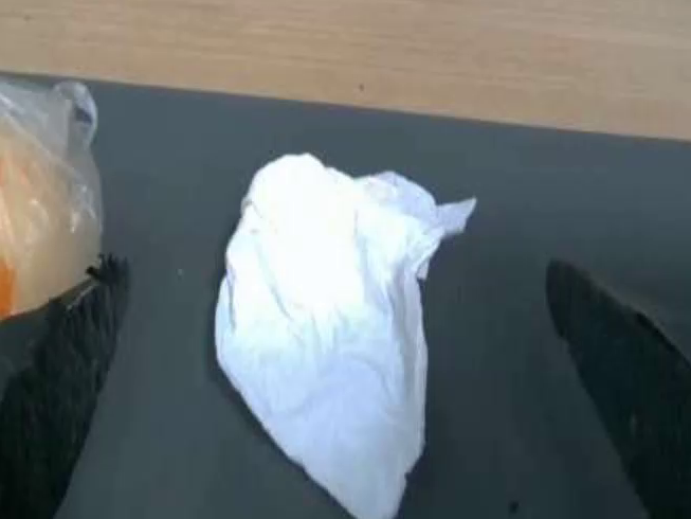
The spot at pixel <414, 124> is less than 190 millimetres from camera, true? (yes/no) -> No
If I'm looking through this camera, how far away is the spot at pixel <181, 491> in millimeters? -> 143 millimetres
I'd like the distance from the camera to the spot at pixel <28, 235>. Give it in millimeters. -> 142 millimetres
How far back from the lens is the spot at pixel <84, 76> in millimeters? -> 252 millimetres
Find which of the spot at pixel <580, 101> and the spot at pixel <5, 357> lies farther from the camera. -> The spot at pixel <580, 101>
